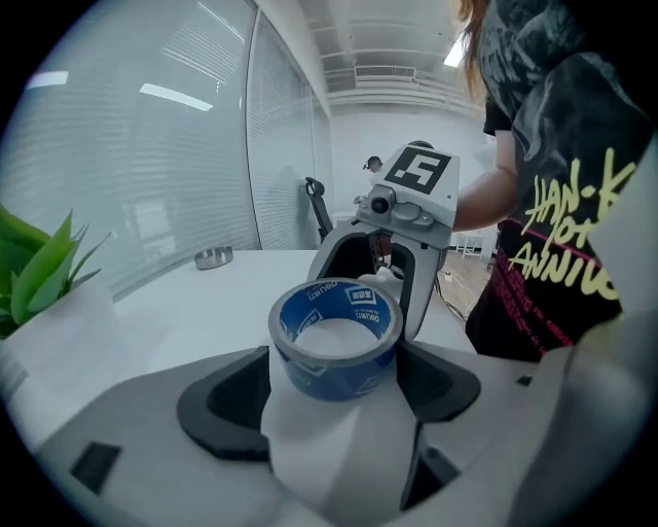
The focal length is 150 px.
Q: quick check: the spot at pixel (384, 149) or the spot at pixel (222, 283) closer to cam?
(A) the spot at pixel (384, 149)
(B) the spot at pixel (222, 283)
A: (B) the spot at pixel (222, 283)
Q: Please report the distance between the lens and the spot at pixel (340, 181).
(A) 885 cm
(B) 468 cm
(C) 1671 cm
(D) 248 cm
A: (D) 248 cm
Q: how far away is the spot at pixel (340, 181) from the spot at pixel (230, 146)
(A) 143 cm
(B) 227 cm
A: (B) 227 cm
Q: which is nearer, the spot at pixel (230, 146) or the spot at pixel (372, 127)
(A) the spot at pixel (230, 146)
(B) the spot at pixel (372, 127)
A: (A) the spot at pixel (230, 146)
